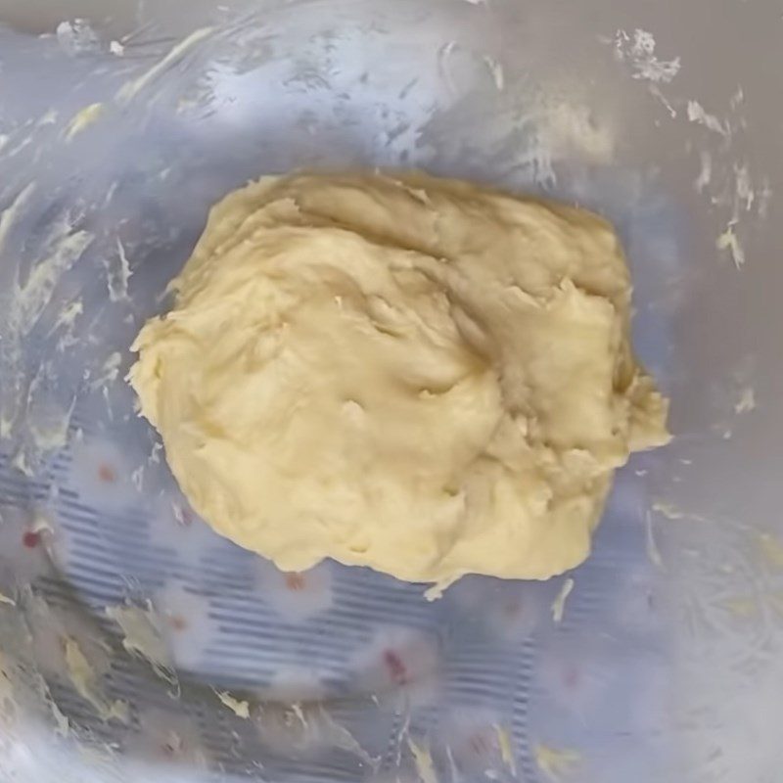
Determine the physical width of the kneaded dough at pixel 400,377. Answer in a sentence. I'd estimate 0.155 m.
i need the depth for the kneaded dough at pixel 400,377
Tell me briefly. Roughly 0.490 m.
